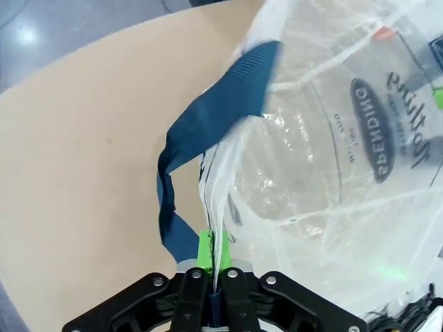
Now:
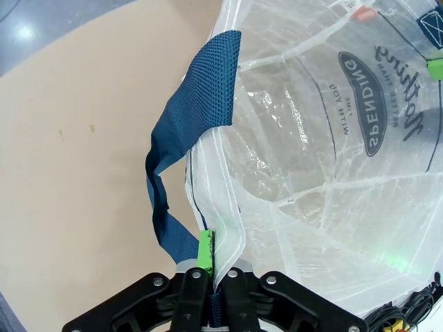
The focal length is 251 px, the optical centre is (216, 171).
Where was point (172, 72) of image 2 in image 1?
[191, 95]
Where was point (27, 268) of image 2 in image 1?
[40, 276]
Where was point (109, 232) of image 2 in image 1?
[126, 244]
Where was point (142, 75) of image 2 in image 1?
[163, 96]
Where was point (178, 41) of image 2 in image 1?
[198, 65]
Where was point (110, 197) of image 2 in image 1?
[129, 211]
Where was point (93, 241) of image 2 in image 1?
[110, 253]
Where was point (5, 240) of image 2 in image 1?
[19, 248]
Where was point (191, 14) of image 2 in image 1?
[211, 39]
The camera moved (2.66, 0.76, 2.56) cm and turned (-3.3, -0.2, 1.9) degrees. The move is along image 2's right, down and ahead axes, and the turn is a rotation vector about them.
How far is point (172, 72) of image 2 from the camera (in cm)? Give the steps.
Match in image 1: (191, 95)
Lens distortion: too large to triangulate
Estimated depth ≈ 37.6 cm
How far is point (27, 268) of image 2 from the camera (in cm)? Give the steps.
Match in image 1: (40, 276)
Lens distortion: too large to triangulate
Estimated depth ≈ 34.1 cm
